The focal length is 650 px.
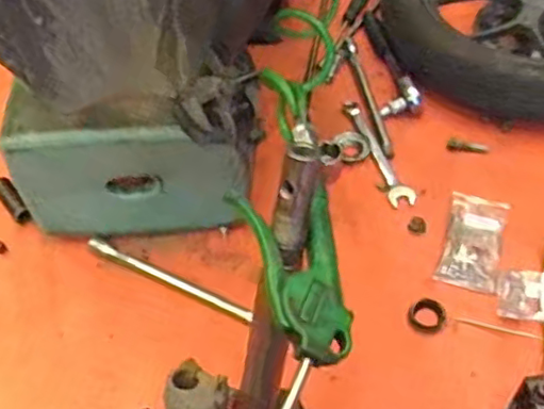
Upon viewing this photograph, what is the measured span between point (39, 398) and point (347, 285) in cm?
37.7

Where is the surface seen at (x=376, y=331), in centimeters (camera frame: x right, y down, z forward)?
(12.1, 14.7, 75.5)

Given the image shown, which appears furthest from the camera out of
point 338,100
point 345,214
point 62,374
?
point 338,100

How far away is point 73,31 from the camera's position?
0.692 m

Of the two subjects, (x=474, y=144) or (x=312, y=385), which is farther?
(x=474, y=144)

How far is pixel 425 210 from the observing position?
850 millimetres

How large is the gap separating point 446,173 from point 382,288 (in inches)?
8.65

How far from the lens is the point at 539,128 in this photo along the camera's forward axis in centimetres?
91.0

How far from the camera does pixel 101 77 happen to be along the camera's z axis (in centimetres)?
73.5

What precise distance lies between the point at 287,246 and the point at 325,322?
5.9 cm

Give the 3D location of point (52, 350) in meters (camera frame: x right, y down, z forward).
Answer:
(-0.258, 0.173, 0.778)

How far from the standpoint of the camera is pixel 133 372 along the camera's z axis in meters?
0.748

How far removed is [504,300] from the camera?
2.455 feet

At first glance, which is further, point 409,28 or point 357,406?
point 409,28

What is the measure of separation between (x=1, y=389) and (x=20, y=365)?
3.2 centimetres

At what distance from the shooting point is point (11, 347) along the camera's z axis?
78.3cm

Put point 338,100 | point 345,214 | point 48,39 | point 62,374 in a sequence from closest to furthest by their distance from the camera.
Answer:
1. point 48,39
2. point 62,374
3. point 345,214
4. point 338,100

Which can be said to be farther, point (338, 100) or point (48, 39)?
point (338, 100)

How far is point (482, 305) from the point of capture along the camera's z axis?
0.749 m

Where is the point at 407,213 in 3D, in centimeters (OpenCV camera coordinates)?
(17.7, 1.2, 85.0)

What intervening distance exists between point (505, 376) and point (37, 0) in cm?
61.6

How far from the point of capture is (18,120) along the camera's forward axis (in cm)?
75.1

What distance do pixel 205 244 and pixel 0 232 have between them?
0.916ft
